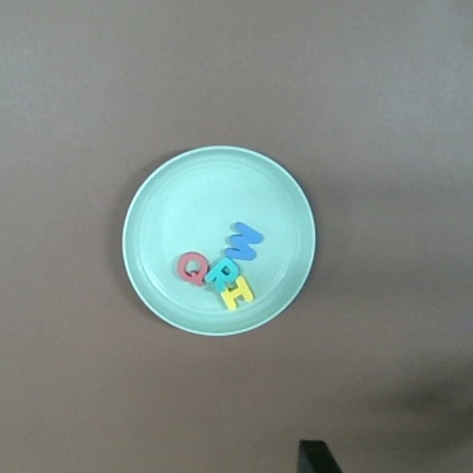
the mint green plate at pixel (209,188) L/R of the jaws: right
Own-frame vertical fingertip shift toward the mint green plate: up
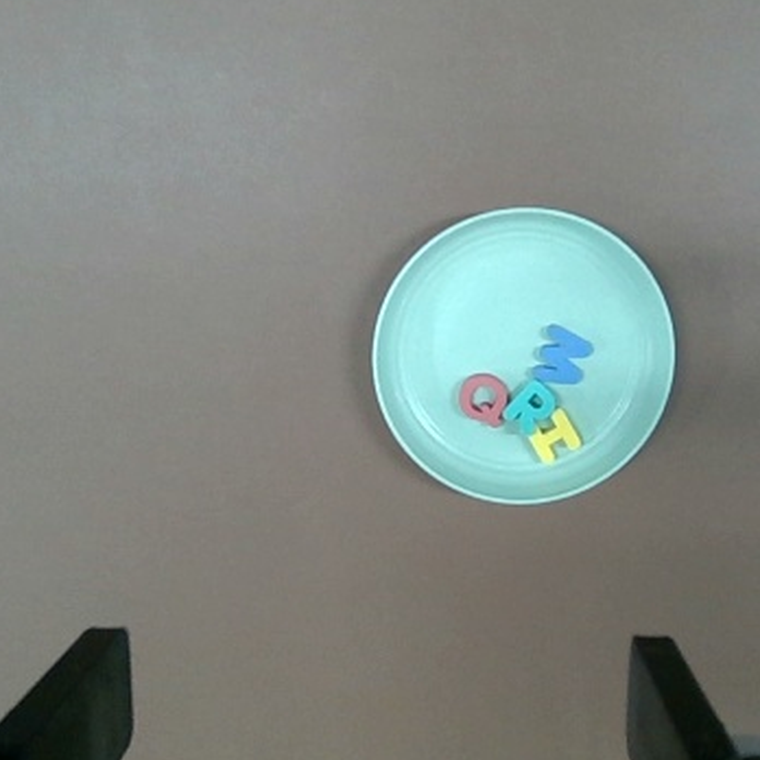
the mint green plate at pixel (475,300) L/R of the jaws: right
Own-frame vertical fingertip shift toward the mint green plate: up
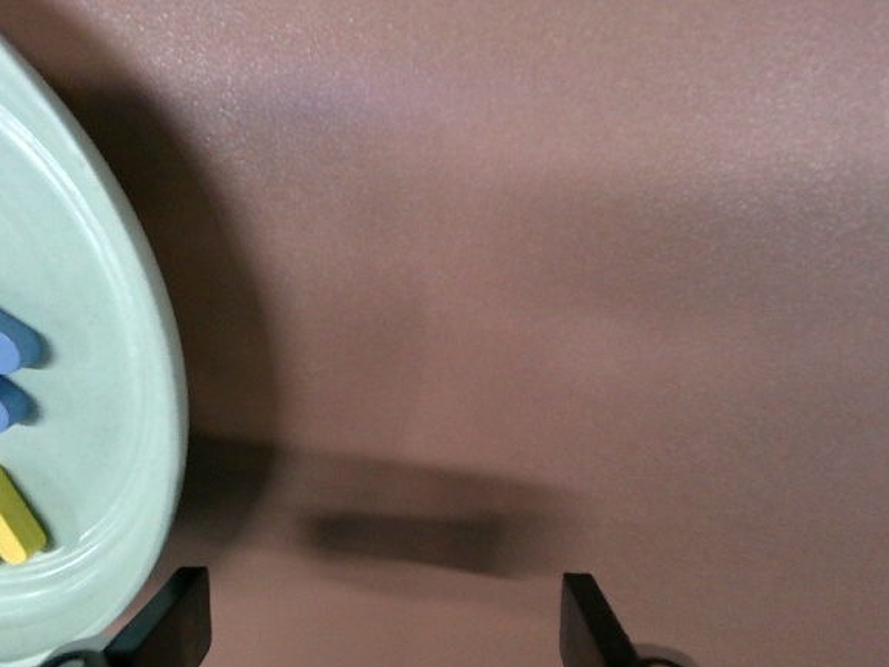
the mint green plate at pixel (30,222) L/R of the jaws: left
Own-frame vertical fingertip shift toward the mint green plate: up
